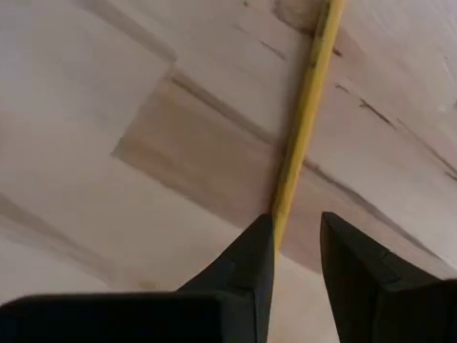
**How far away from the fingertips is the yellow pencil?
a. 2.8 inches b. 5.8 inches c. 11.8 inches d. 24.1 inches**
a

